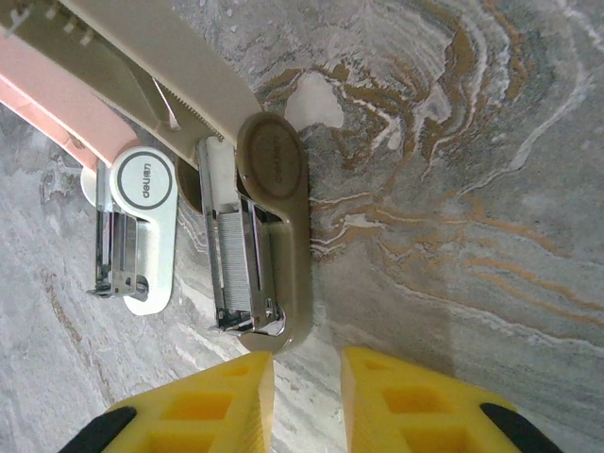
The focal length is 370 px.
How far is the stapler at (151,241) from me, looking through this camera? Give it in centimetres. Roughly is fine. About 14 centimetres from the camera.
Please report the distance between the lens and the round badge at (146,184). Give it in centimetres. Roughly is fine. Maybe 13 centimetres.
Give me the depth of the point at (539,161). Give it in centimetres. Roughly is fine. The point at (539,161) sits about 7 centimetres away.
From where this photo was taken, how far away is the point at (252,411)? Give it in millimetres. The point at (252,411) sits about 65 millimetres away.
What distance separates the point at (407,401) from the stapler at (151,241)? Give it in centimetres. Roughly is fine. Around 11 centimetres.
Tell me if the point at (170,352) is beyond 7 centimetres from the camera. Yes
